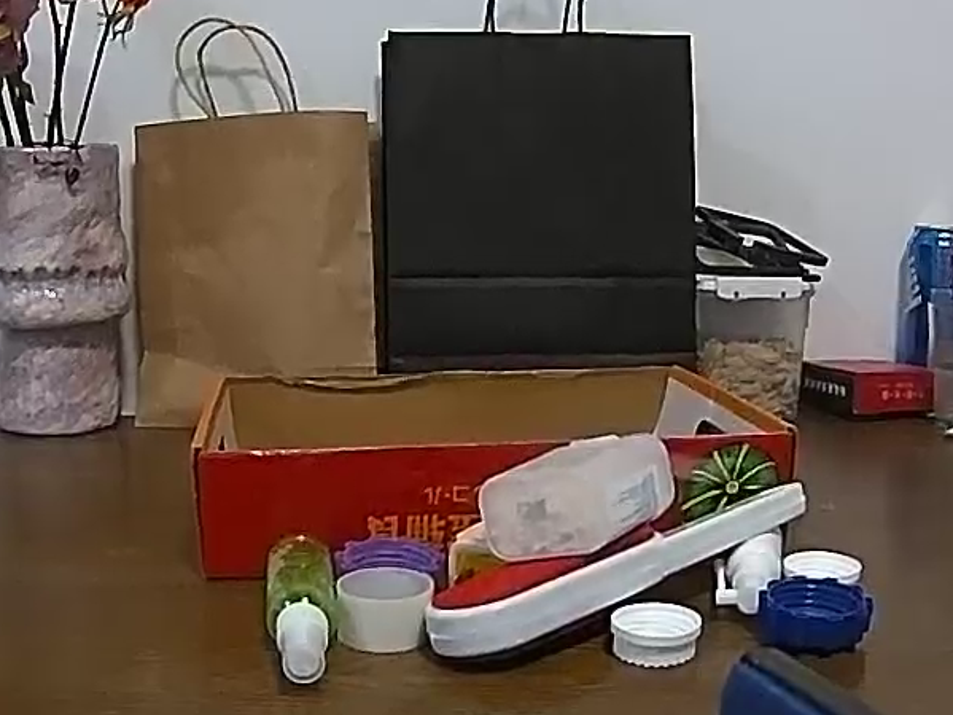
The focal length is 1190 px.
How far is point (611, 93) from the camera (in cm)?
91.9
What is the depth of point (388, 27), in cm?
101.6
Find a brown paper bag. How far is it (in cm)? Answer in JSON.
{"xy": [250, 209], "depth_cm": 98.6}
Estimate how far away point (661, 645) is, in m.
0.487
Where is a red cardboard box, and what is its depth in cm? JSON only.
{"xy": [338, 461], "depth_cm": 60.5}
